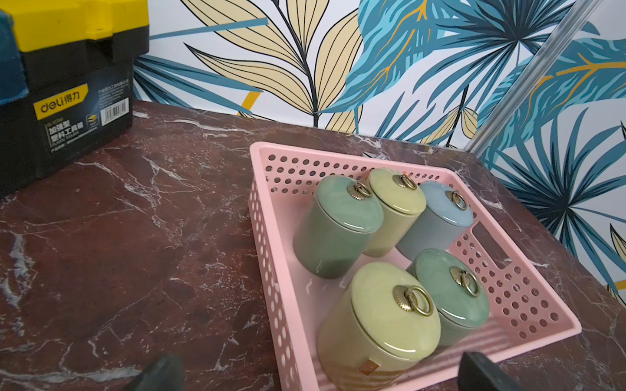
Distance from point (139, 53) to point (486, 198) (inches)? Use a full sentence.
The direct distance between point (486, 198) and point (139, 53) works out to 27.1 inches.
Distance from point (567, 199) to point (120, 222) (inches)? Use a full sentence.
The direct distance between point (120, 222) and point (567, 199) works out to 34.9 inches.
Distance from point (264, 190) to point (74, 127) (inches)? Use a full sentence.
The direct distance between point (74, 127) and point (264, 190) works out to 8.2 inches.
What distance separates point (74, 127) from the camera (inches)? Use a full sentence.
From the lens, point (74, 127) is about 12.0 inches away.
Depth-wise, how much farther is point (139, 53) than point (264, 190) (inches)? Use a full sentence.
The additional distance from the camera to point (139, 53), beyond point (264, 190), is 1.7 inches.
What's the range from the camera to point (481, 138) (inches)? Use a full sentence.
The distance between the lens and point (481, 138) is 33.2 inches.
What's the distance to point (567, 199) from the camera position (inches)? Use a full sentence.
Point (567, 199) has a depth from the camera of 26.8 inches.
Can you tell how far point (120, 222) is from the camera (inches)? Use a full sentence.
The estimated depth of point (120, 222) from the camera is 11.8 inches.
